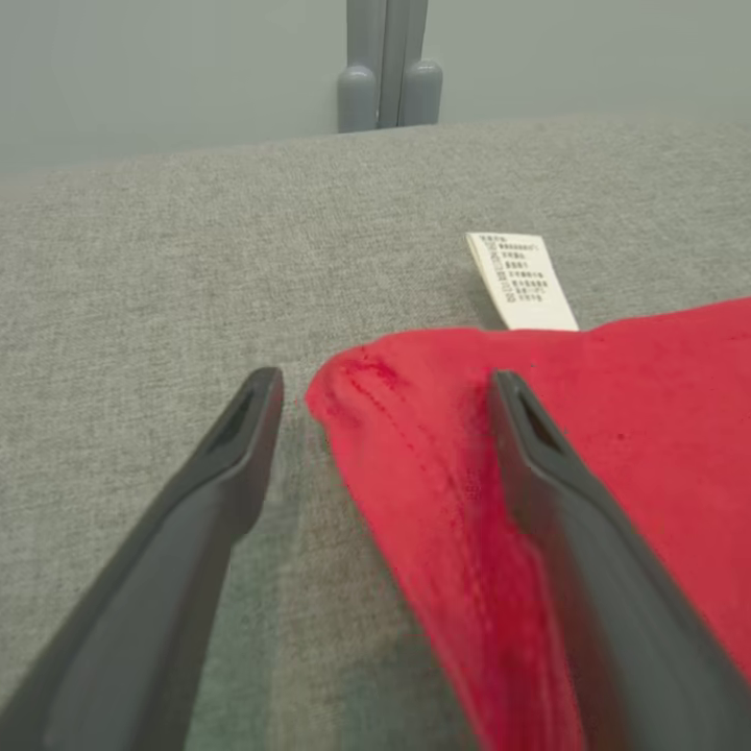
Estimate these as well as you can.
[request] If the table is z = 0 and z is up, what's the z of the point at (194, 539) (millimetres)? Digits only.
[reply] 35
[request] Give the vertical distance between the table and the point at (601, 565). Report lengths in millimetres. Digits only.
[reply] 38
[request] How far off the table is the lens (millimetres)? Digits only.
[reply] 106
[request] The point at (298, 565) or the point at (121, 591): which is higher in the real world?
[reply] point at (121, 591)
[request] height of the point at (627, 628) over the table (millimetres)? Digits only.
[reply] 41
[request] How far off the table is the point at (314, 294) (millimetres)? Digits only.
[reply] 0
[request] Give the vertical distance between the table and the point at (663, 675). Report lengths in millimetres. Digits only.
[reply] 44
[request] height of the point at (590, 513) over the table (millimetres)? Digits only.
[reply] 36
